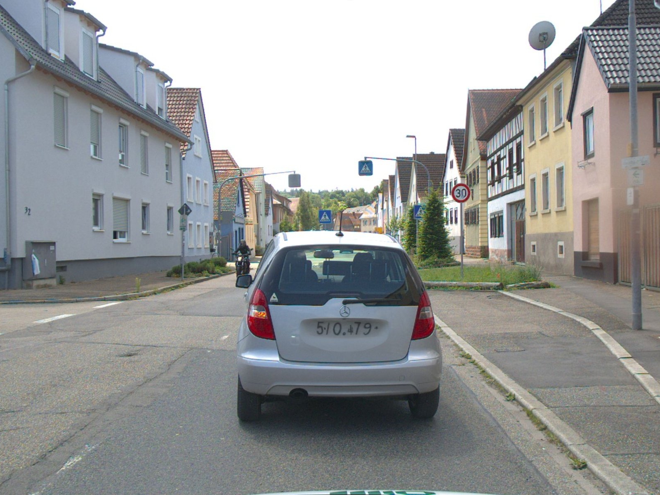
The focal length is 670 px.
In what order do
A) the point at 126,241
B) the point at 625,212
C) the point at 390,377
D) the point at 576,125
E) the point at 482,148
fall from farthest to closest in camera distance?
1. the point at 482,148
2. the point at 126,241
3. the point at 576,125
4. the point at 625,212
5. the point at 390,377

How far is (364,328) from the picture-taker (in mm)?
5355

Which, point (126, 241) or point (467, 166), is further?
point (467, 166)

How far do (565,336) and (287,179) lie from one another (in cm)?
3573

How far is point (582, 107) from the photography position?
821 inches

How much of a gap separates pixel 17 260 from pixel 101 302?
13.6 ft

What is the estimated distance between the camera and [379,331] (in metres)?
5.39

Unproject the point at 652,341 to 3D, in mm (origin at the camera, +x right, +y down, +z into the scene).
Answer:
(4369, 1211, 8924)

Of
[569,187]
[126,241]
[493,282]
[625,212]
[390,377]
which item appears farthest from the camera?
[126,241]

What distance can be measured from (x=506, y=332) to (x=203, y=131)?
33.8 m

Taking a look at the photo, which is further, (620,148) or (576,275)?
(576,275)

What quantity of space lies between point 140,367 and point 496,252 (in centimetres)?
3167

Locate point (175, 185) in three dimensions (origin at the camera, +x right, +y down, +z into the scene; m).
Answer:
(-7.95, -3.08, 34.62)

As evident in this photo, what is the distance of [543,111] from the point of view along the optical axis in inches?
1054

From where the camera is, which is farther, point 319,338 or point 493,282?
point 493,282

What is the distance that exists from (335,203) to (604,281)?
72.3 ft

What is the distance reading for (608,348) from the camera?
8.80 metres

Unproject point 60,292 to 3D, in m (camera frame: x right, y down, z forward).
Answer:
(-7.72, 1.23, 19.34)

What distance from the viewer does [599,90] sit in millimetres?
19224

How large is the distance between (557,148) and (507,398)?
19.9 metres

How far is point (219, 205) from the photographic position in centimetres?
4399

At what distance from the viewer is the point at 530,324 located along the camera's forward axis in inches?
459

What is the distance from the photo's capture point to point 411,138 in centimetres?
4612
